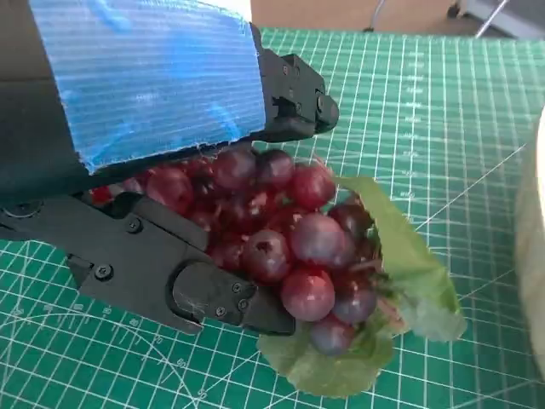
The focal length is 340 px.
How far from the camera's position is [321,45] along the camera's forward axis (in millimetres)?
274

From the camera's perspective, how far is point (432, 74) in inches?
9.53

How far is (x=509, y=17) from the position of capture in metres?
1.602

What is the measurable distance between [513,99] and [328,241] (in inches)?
7.81

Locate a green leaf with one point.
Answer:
(409, 282)

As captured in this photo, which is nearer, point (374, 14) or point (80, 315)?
point (80, 315)

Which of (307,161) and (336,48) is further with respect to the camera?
(336,48)

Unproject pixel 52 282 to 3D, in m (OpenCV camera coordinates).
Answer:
(-0.112, 0.039, 0.169)

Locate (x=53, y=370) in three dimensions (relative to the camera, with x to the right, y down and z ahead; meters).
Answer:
(-0.096, 0.072, 0.145)

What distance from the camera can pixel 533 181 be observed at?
0.394ft

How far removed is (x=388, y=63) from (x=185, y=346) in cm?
23.9

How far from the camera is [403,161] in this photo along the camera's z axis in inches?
7.71

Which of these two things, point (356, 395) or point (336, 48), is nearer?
point (356, 395)

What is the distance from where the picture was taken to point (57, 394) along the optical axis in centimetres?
13.9

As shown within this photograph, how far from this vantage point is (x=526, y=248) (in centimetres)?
12.3

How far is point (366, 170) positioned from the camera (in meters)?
0.194

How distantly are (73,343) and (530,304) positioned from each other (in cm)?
18.8
